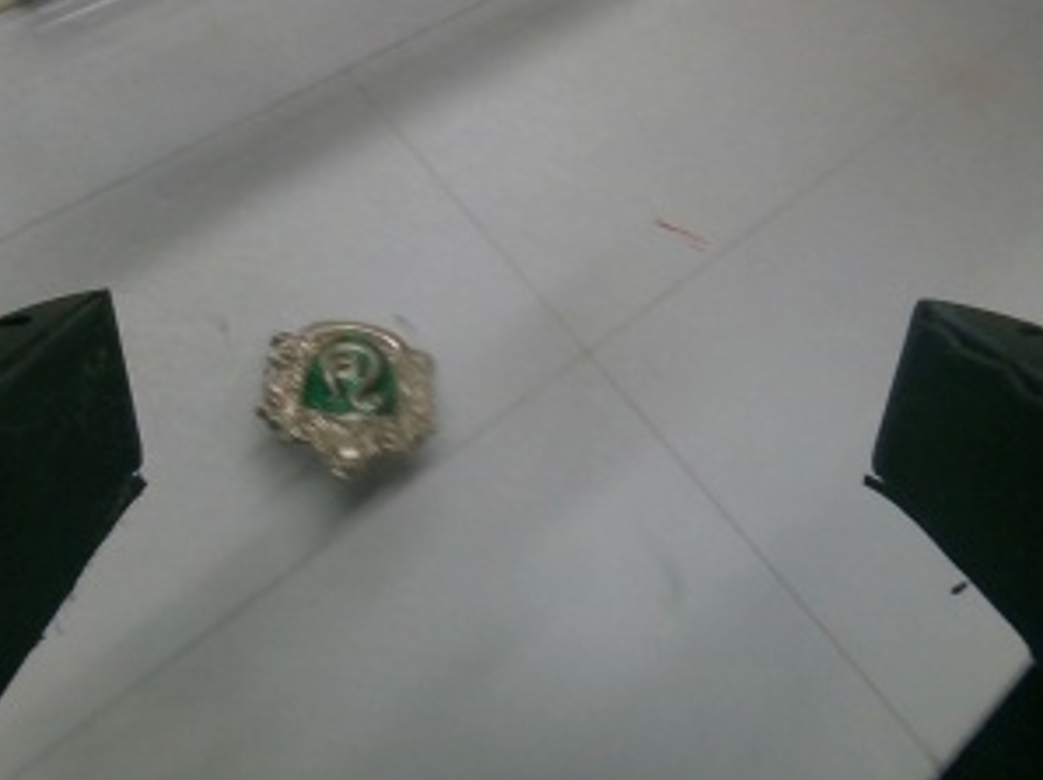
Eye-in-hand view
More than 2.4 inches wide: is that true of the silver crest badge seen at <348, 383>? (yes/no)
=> No.
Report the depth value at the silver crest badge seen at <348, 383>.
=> Around 5.8 inches.
